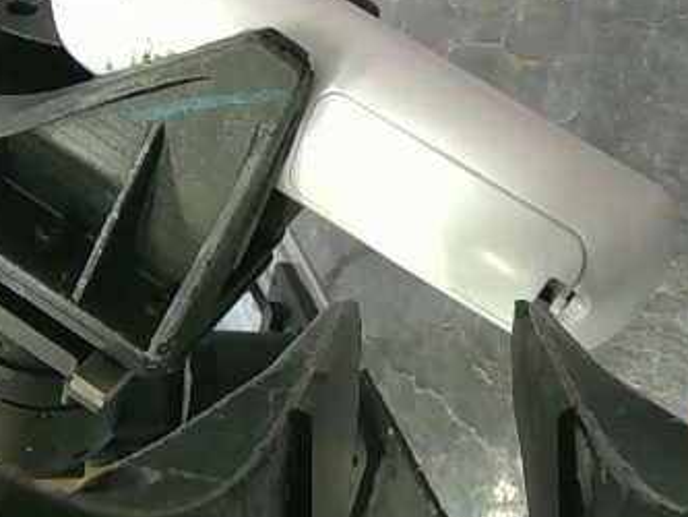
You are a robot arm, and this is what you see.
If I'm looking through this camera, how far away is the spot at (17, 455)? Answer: 11.0 in
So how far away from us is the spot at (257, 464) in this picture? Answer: 3.2 in
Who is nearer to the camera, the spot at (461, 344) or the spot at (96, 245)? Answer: The spot at (96, 245)
